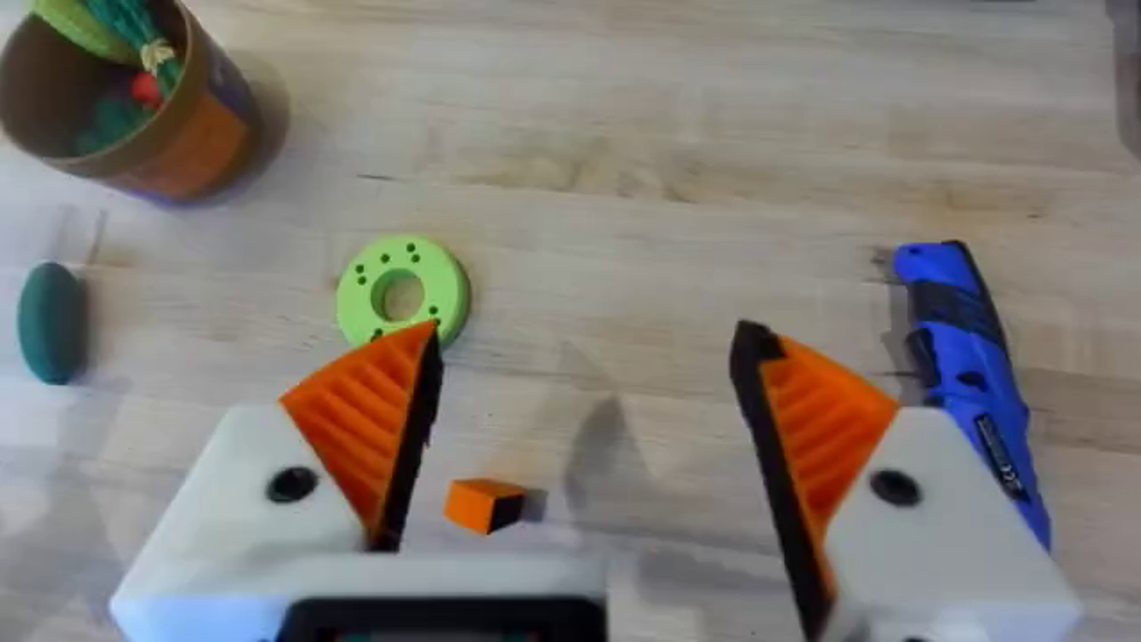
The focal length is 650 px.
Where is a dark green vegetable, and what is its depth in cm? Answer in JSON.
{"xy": [54, 296], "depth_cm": 46.3}
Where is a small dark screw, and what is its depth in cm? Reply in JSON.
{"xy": [298, 473], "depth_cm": 15.2}
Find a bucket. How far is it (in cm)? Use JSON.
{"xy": [184, 154], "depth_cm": 43.7}
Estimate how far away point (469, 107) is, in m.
0.493
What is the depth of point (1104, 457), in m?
0.391
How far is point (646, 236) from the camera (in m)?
0.454
